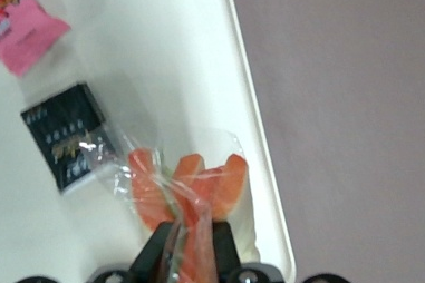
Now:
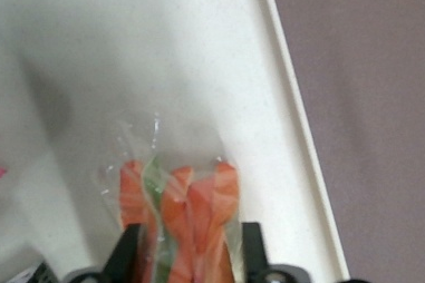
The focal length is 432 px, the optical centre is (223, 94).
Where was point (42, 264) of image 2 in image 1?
[86, 82]
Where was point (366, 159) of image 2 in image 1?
[274, 39]
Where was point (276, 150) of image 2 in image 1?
[219, 30]
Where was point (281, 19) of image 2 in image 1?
out of view
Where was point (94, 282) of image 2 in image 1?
on the gripper
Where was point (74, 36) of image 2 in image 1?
out of view
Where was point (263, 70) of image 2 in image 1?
out of view
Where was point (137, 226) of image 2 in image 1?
on the gripper
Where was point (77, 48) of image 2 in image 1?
out of view
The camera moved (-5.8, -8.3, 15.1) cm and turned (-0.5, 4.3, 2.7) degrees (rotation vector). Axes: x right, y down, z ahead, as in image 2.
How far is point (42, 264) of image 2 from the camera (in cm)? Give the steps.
In image 1: (86, 82)
Lens distortion: small
Without the rotation = (86, 82) rotated by (0.5, -4.3, -2.7) degrees = (49, 85)
Shift in y = 85 - 264 = -179 px
Pixels from centre = 85 - 94 = -9 px
Depth = (focal length * move down - pixels from centre * move ahead) / shift = (432 * (-8.3) - (-9) * 15.1) / (-179) = (-3585.6 - (-135.9)) / (-179) = -3449.7 / (-179) = 19.3 cm
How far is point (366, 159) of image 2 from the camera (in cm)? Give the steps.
In image 1: (274, 39)
Lens distortion: small
Without the rotation = (274, 39) rotated by (0.5, -4.3, -2.7) degrees = (239, 34)
Shift in x = 239 - 366 = -127 px
Pixels from centre = 239 - 223 = 16 px
Depth = (focal length * move right - pixels from centre * move ahead) / shift = (432 * (-5.8) - 16 * 15.1) / (-127) = (-2505.6 - 241.6) / (-127) = -2747.2 / (-127) = 21.6 cm
